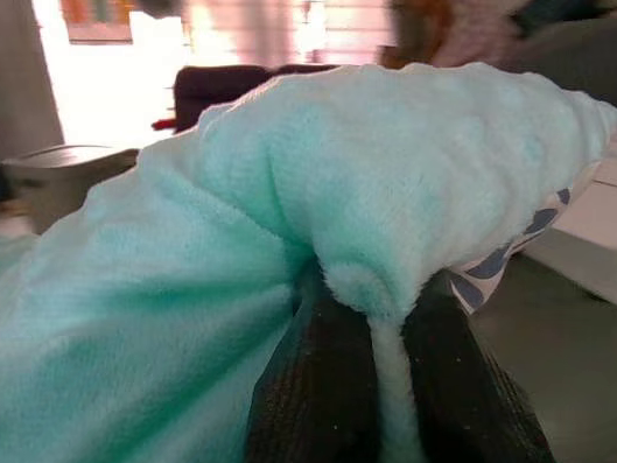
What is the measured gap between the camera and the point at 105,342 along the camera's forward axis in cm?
8.2

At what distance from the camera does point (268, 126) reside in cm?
9.0

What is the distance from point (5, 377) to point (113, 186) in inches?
2.20

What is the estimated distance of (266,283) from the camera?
0.094 meters

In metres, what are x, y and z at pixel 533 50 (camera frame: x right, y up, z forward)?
(0.409, 0.329, 0.842)

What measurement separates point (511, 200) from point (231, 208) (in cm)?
5.4

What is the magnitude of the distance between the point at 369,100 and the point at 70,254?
0.222 ft

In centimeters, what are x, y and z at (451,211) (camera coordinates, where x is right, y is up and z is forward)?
(2.3, 0.3, 7.6)

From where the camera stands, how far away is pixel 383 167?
0.076 m

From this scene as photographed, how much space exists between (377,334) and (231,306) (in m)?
0.035

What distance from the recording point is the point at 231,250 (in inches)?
3.60

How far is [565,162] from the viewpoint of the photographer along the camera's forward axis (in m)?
0.114

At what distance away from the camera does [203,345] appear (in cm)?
8.7

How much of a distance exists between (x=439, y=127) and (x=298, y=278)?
4.0cm

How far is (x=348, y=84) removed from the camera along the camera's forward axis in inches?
3.83

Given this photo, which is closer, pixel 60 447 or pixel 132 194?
pixel 60 447

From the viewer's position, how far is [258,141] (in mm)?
90

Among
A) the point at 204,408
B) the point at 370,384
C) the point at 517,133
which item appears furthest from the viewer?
the point at 517,133

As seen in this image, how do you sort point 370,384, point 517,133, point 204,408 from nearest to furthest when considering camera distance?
point 370,384
point 204,408
point 517,133

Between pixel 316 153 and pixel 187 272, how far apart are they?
3.3 cm

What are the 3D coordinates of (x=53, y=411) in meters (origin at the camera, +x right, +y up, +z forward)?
(-0.040, -0.028, 0.075)

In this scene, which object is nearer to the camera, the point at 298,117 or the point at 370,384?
the point at 370,384
